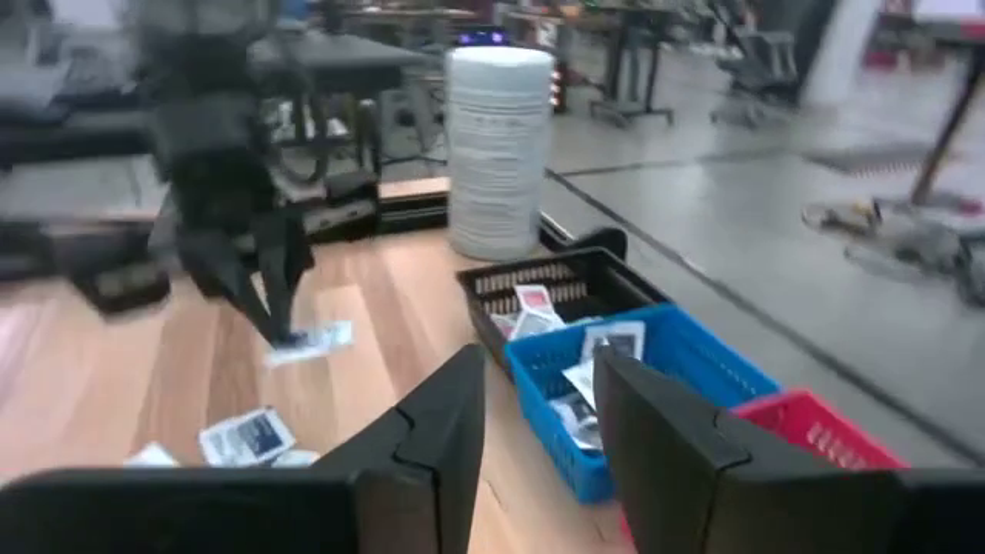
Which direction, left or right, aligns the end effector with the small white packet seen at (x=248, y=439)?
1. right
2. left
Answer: 2. left
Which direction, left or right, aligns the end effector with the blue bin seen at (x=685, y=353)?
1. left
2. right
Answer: 2. right
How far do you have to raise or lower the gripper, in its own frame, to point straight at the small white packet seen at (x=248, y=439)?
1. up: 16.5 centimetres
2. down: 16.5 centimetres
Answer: 2. down: 16.5 centimetres
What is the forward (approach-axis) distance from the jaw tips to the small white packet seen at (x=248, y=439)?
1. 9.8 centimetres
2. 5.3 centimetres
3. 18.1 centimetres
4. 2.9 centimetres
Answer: 3. 18.1 centimetres
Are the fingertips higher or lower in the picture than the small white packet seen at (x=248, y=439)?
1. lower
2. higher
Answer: 2. higher
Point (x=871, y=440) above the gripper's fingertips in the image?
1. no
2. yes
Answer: 1. no
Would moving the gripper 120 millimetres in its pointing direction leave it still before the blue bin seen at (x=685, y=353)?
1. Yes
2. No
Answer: 1. Yes
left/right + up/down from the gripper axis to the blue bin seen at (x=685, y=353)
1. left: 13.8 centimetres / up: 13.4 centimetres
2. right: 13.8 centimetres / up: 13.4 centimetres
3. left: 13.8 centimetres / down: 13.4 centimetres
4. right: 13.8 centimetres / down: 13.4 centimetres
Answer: 4. right: 13.8 centimetres / down: 13.4 centimetres
